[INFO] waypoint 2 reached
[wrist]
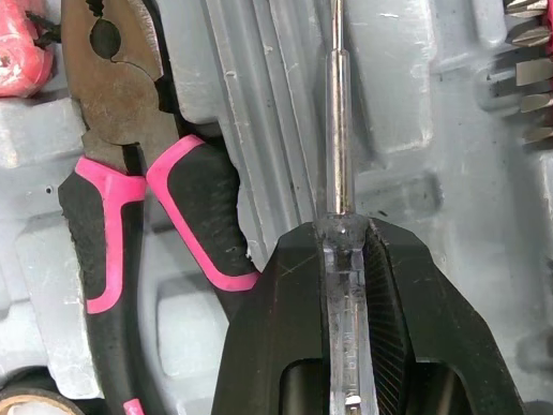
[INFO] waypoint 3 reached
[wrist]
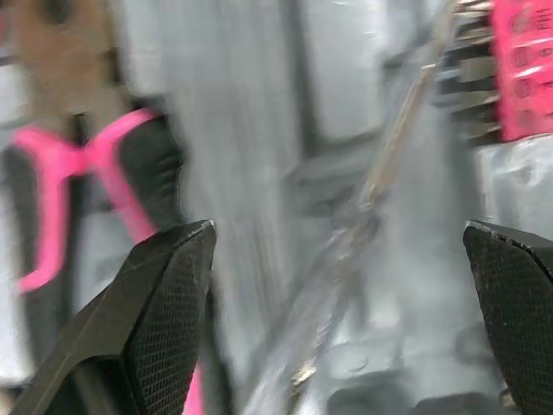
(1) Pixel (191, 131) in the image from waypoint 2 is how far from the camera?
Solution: about 114 millimetres
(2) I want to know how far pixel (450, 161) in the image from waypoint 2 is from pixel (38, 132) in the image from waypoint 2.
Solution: about 113 millimetres
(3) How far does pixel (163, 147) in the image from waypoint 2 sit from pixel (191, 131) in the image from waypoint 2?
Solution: about 8 millimetres
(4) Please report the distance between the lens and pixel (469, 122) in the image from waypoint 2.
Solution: about 106 millimetres
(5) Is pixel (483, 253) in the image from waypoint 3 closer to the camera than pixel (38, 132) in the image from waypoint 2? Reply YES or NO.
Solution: YES
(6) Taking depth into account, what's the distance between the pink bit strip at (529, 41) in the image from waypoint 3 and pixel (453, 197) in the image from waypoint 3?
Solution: about 44 millimetres
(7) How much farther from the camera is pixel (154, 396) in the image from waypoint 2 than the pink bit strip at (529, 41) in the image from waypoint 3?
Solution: 26 millimetres
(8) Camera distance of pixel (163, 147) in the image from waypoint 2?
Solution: about 113 millimetres
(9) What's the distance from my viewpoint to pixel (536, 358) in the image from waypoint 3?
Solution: about 71 millimetres
